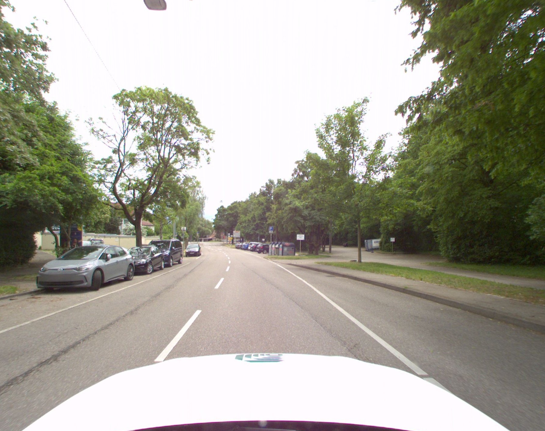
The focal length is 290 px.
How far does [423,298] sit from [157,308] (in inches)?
273

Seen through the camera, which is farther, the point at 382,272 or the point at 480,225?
the point at 480,225

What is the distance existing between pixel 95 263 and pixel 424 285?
35.6ft

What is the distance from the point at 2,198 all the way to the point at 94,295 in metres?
7.19

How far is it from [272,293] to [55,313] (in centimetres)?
555

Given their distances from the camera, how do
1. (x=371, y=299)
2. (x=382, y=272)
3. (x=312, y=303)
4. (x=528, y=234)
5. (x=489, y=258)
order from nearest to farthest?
(x=312, y=303) < (x=371, y=299) < (x=382, y=272) < (x=528, y=234) < (x=489, y=258)

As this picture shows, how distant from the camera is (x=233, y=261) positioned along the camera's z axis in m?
23.6

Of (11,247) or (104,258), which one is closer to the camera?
(104,258)

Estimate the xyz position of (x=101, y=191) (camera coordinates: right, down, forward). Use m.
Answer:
(-8.27, -1.14, 13.76)

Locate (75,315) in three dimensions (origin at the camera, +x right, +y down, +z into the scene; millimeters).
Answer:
(-4327, 2162, 5984)

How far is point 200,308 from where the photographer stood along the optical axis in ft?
22.2

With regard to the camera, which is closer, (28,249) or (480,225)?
(28,249)

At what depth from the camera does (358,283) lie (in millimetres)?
10838

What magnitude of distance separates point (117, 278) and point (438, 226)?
876 inches

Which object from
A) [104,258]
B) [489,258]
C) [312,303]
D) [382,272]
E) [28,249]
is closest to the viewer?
[312,303]

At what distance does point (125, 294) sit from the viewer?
853 centimetres

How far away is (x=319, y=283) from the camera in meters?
10.9

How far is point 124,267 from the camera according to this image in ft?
37.7

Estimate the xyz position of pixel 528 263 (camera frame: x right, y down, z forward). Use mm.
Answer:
(14403, 2742, 17345)

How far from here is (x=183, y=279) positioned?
39.9 feet

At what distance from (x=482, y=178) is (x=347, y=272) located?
45.5 ft

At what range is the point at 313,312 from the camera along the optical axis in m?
6.44

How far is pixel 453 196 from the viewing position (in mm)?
19992
